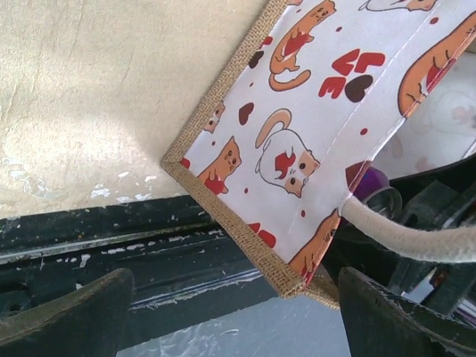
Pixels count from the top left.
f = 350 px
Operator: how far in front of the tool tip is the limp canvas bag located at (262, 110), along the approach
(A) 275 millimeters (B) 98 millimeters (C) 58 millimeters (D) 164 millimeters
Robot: (B) 98 millimeters
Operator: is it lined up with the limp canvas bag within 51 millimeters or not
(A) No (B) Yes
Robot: (B) Yes
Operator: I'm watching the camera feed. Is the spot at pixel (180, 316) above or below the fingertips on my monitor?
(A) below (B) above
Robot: (A) below
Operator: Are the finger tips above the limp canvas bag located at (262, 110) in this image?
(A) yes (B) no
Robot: (B) no
